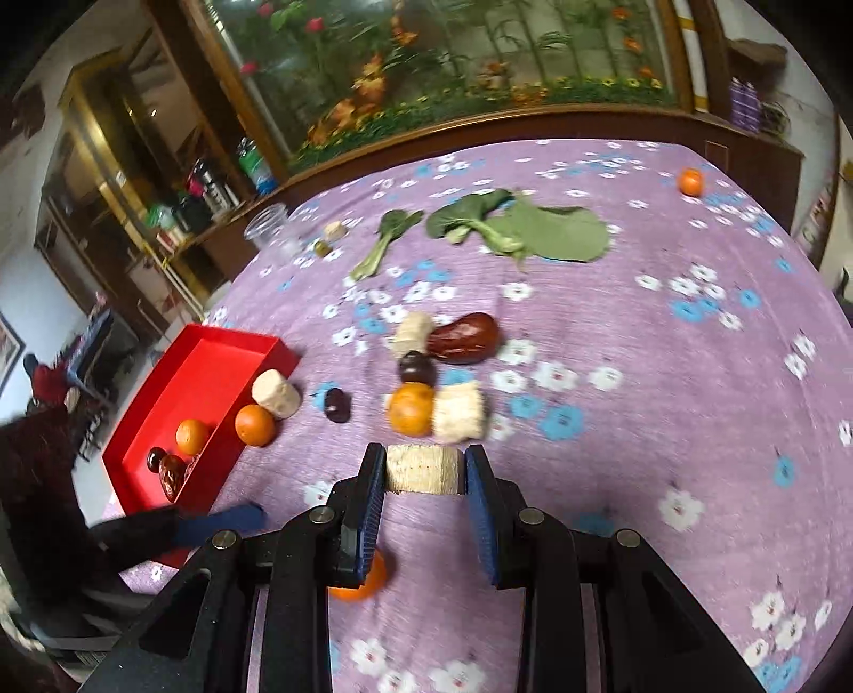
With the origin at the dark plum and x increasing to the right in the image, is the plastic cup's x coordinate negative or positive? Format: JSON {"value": "negative"}
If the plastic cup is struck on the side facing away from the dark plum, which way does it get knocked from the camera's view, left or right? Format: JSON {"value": "right"}
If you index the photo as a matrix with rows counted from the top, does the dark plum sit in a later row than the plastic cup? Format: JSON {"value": "yes"}
